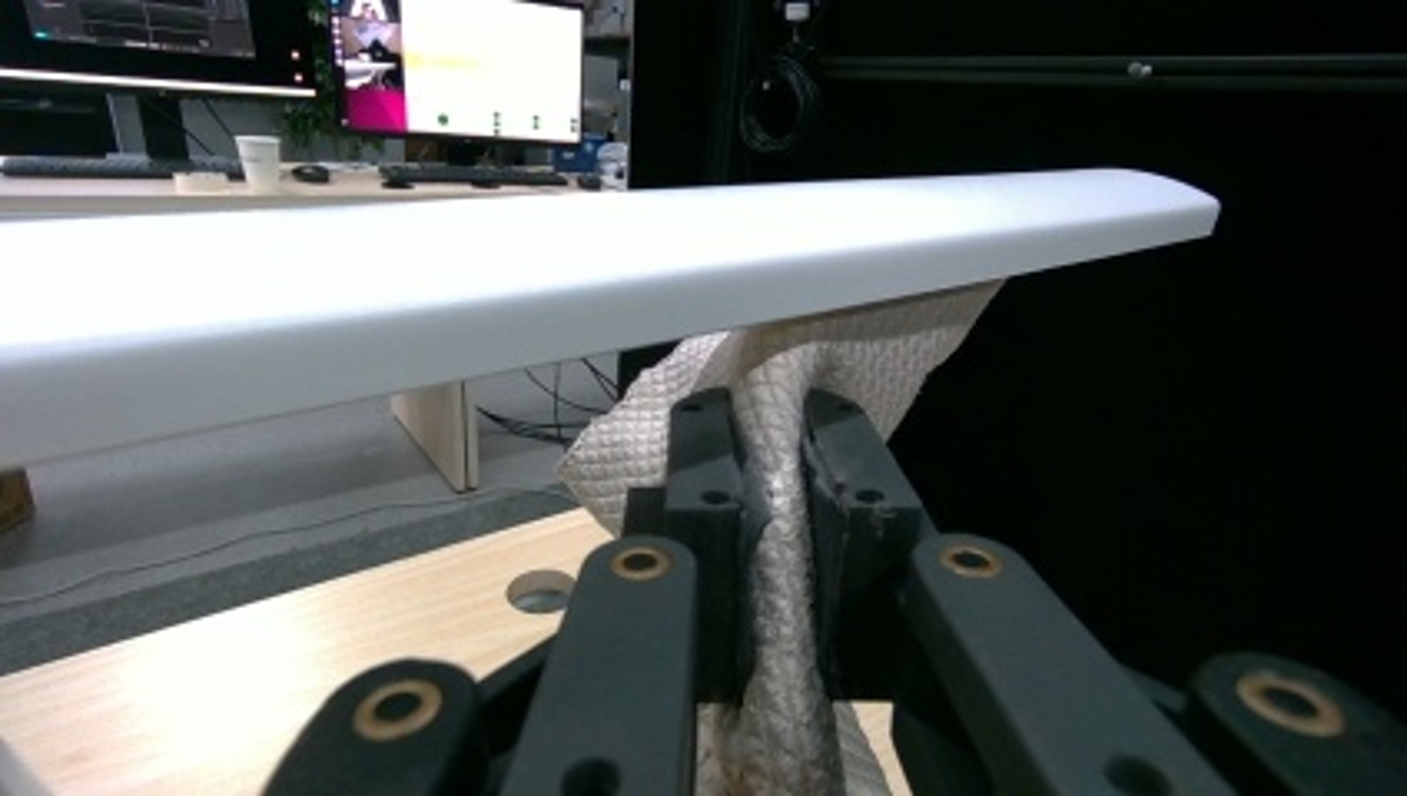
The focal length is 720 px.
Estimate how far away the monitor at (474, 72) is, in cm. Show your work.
Physical size ≈ 58.7 cm
Opposite edges: (336, 72), (582, 72)
Size in pixels = 582 - 336 = 246 px
Distance from the camera = focal length · physical size / size in pixels = 720 · 58.7 / 246 = 171.8 cm
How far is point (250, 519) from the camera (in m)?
1.663
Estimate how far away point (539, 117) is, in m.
1.891
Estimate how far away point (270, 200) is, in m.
1.320
